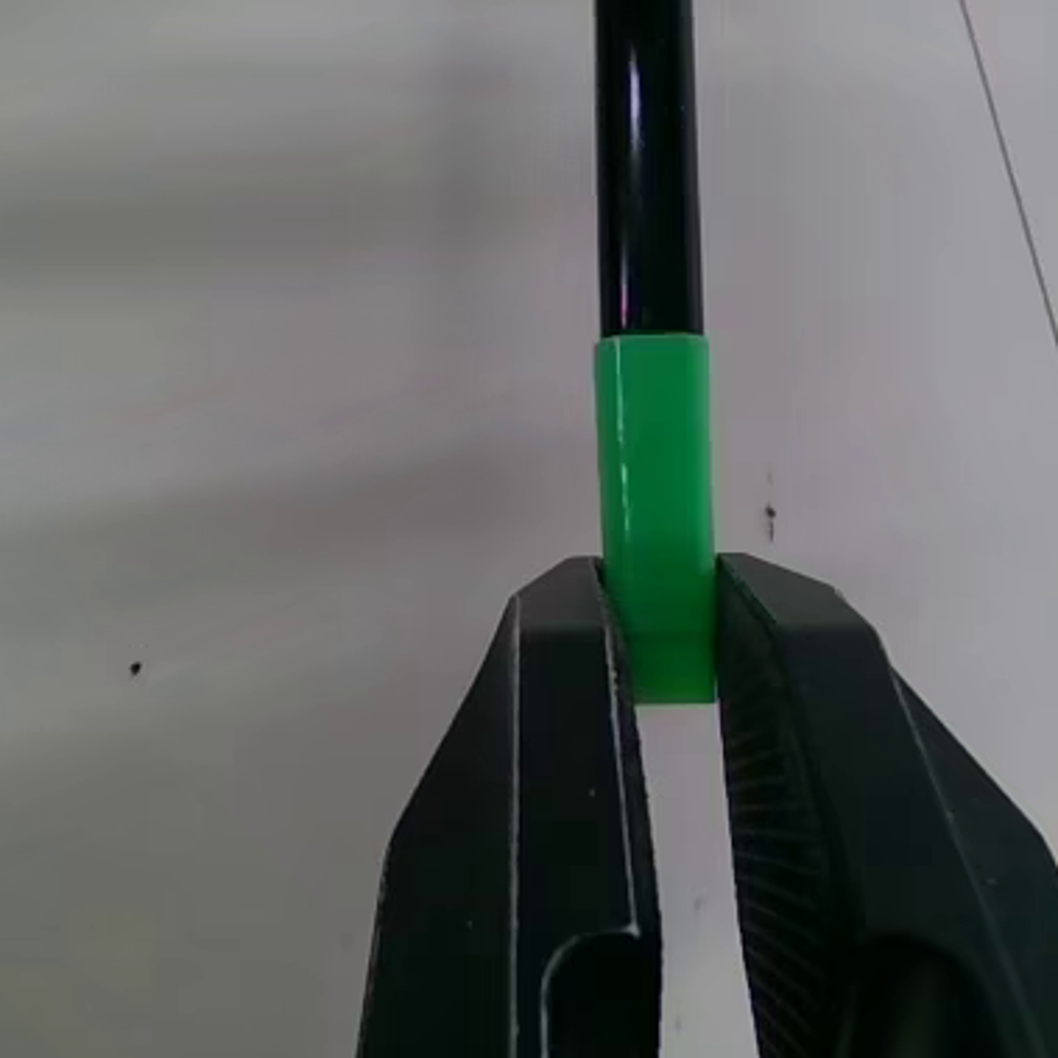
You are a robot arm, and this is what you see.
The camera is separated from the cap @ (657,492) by 10cm.
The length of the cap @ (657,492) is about 3cm.
